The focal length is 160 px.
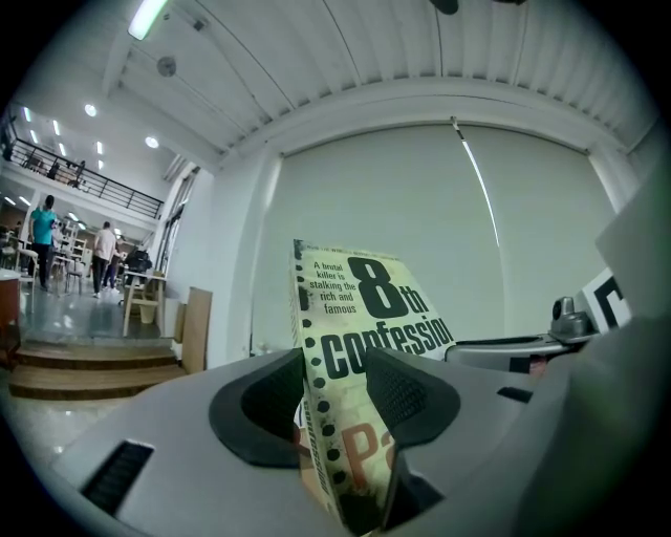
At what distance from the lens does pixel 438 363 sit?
0.07 m

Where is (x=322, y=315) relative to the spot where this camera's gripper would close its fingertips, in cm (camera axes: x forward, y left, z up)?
(1.5, 1.7, 1.7)

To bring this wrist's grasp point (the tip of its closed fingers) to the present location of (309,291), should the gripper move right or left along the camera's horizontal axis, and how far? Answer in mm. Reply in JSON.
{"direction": "left", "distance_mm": 29}

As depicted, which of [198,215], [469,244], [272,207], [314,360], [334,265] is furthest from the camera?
[198,215]

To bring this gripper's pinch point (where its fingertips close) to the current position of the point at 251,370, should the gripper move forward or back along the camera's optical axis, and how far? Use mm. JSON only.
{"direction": "back", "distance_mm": 41}

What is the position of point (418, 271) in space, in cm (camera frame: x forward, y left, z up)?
(81.7, -47.2, -0.8)

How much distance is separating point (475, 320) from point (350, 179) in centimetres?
123.8

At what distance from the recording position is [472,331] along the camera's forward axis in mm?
623

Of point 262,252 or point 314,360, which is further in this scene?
point 262,252

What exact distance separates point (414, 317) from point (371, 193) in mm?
1079

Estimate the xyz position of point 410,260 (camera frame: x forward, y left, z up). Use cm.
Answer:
(84.9, -43.7, 5.2)

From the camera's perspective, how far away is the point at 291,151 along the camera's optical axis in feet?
4.92

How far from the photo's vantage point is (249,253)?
4.263ft

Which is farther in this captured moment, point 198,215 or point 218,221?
point 198,215

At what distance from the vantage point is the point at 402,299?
0.515 ft

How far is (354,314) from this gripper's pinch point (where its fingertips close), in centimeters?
2.9

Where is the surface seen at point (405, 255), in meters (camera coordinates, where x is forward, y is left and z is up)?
(0.867, -0.413, 0.083)

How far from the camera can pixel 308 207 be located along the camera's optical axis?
124.6cm

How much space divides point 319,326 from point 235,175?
7.240 feet

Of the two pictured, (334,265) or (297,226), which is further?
(297,226)

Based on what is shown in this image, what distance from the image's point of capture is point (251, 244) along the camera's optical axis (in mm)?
1314

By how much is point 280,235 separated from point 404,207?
99.6 cm

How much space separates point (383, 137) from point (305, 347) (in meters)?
1.62

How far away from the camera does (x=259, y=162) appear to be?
4.537 ft

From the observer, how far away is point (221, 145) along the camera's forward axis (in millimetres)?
1590

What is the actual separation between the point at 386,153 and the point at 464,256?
3.150 feet

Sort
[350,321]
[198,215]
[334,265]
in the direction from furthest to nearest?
1. [198,215]
2. [334,265]
3. [350,321]
